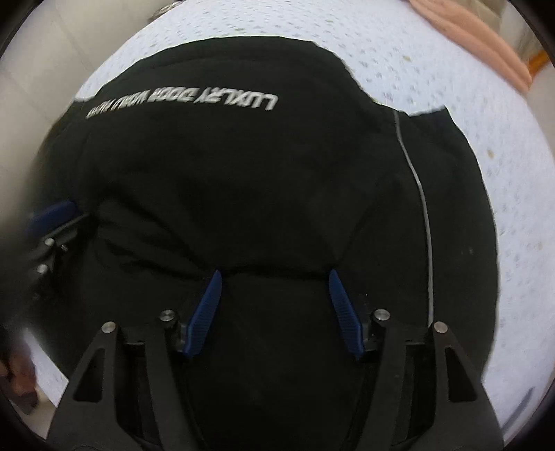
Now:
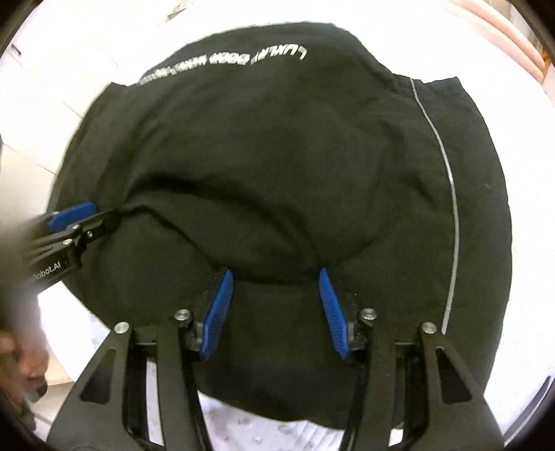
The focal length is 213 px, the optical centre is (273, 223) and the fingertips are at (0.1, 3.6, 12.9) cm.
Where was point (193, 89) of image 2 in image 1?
[158, 114]
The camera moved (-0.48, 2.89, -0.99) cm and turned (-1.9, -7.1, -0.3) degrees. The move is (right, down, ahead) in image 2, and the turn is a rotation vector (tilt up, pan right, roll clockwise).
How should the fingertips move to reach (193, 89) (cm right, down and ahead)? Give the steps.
Match in image 1: (158, 114)
Lens distortion: too large to triangulate
Depth ≈ 12.3 cm
Right of the camera ≈ -5.8 cm
Down from the camera ≈ -9.6 cm
From the fingertips = (right, down, depth) − fingertips = (-5.8, -9.6, 12.3) − (0.1, 3.6, 12.9) = (-5.9, -13.2, -0.6) cm
If I closed now, would that point be between the fingertips? no
